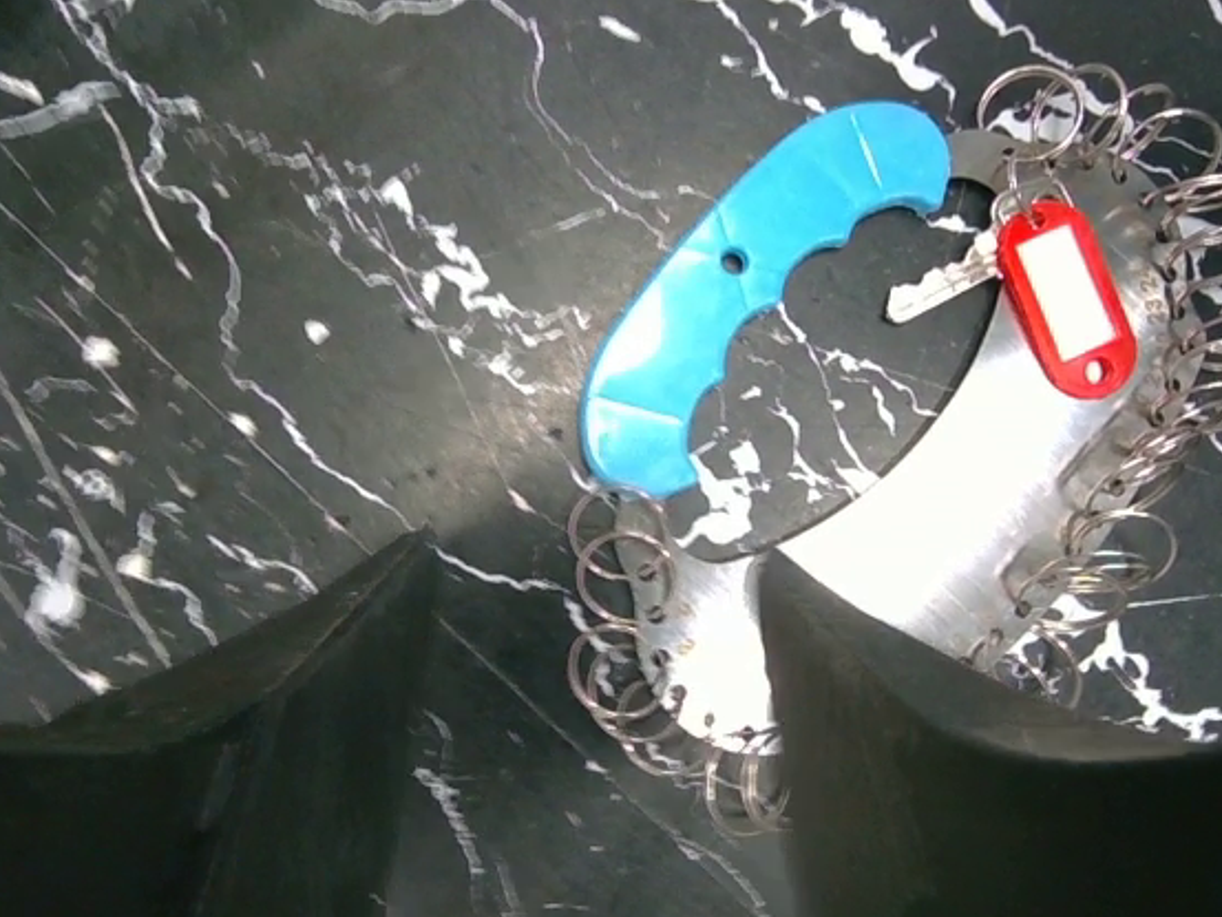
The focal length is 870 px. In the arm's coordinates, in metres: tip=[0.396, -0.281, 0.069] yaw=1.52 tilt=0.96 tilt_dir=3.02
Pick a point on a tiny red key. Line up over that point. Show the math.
Tiny red key: pixel (1057, 277)
Where the gripper would land: (563, 548)
Error right in the picture ≈ 0.117 m
Error up in the picture ≈ 0.064 m
Picture right, in the arm's axes = (cos(yaw), sin(yaw)) = (cos(1.52), sin(1.52)) = (0.051, 0.999)
Picture up, in the arm's axes = (-sin(yaw), cos(yaw)) = (-0.999, 0.051)
Move = error right × picture right + error up × picture up = 0.117 × (0.051, 0.999) + 0.064 × (-0.999, 0.051) = (-0.058, 0.120) m
New position = tip + move = (0.396, -0.281) + (-0.058, 0.120) = (0.338, -0.161) m
Length of the move = √((-0.058)² + 0.120²) = 0.133 m
Lined up before the move (within 0.02 m)? 0.133 ≥ 0.02, so no
